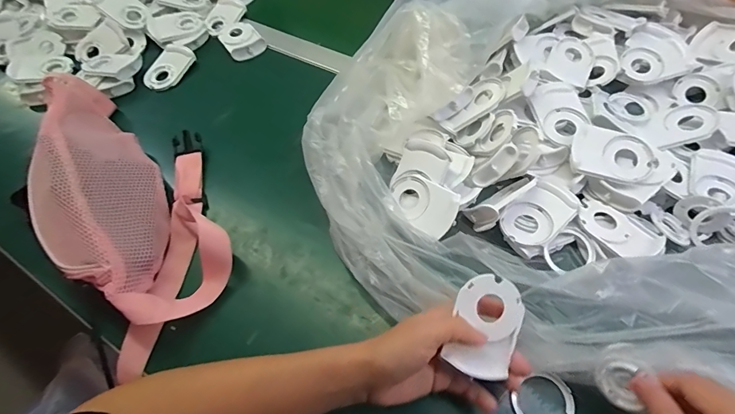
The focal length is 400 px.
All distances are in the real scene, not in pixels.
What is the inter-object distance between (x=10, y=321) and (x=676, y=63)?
6.858ft

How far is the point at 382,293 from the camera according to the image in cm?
38.7

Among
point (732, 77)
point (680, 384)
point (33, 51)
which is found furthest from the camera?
point (33, 51)

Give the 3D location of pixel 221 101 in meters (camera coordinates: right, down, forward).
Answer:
(-0.216, -0.157, 0.593)

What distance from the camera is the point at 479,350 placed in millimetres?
323

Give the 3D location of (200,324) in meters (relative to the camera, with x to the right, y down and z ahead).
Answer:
(-0.170, 0.119, 0.408)

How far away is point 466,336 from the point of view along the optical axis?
1.006 ft

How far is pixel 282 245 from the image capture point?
45.5 centimetres

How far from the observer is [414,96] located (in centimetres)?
45.8

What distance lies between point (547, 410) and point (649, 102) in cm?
41.8

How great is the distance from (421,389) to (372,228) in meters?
0.159

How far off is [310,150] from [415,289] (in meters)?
0.196

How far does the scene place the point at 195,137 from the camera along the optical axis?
1.742 ft

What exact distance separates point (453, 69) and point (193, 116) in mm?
366

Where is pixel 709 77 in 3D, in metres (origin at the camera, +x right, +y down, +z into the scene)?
(0.441, -0.168, 0.516)

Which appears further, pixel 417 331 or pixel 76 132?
pixel 76 132

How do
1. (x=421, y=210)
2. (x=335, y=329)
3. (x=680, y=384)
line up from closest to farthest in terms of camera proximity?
1. (x=680, y=384)
2. (x=335, y=329)
3. (x=421, y=210)

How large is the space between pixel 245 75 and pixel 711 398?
64.0cm

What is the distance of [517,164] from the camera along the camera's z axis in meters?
0.430

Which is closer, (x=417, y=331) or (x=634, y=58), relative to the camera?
(x=417, y=331)

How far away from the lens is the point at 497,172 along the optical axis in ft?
1.441

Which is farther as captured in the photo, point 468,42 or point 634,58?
point 634,58

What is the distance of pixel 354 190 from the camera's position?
424 mm
